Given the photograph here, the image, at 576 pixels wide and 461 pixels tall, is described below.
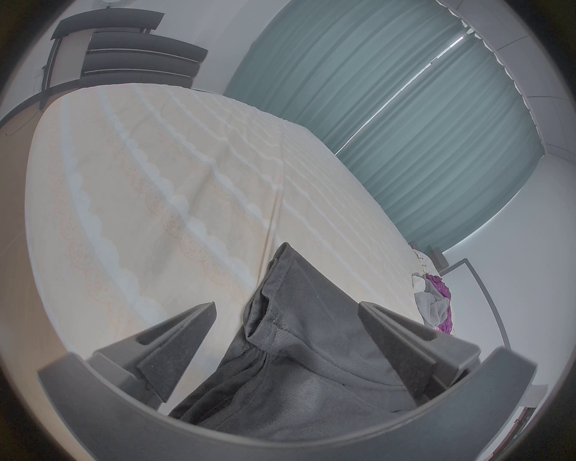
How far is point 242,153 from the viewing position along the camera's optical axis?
0.26 m

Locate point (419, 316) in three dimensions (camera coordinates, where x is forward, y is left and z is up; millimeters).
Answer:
(416, -483, -314)

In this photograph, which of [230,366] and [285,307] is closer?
[230,366]

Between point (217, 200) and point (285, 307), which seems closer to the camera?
point (285, 307)

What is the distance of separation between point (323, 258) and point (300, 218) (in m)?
0.07

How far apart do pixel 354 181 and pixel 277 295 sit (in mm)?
1021

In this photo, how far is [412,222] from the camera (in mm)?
1415

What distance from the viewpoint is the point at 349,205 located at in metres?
0.49

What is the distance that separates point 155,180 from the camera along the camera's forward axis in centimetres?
12.4

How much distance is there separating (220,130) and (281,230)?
243 mm

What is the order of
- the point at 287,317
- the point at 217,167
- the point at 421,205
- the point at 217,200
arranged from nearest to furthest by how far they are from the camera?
the point at 287,317, the point at 217,200, the point at 217,167, the point at 421,205

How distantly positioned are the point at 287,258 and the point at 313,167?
0.39 metres

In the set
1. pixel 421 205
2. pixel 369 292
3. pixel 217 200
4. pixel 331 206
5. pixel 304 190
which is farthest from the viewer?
pixel 421 205

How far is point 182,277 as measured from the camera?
10.3 cm

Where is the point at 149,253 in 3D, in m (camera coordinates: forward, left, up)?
(0.094, 0.105, -0.017)

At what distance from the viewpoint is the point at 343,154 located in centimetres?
137.6

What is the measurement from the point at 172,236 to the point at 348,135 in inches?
64.40

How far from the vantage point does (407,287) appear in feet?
1.53

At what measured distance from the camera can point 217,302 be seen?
111 millimetres

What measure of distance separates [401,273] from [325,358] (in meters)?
0.56

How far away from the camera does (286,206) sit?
250 mm

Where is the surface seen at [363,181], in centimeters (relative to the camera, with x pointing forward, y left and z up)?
(143.0, -76.0, 49.2)

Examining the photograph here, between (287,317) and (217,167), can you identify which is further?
(217,167)
